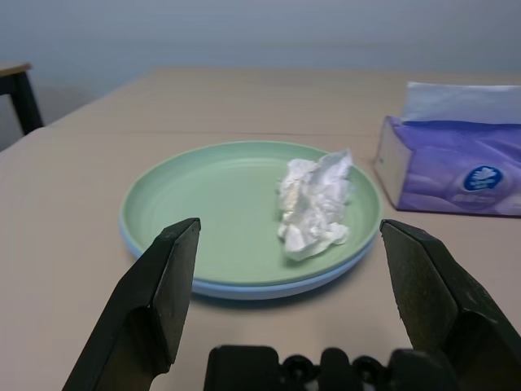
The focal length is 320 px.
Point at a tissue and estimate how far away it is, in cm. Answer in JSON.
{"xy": [313, 208], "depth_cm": 19.5}
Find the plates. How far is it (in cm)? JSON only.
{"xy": [220, 208], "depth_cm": 25.6}
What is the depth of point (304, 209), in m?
0.194
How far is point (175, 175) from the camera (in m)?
0.282
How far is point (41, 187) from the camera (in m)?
0.301
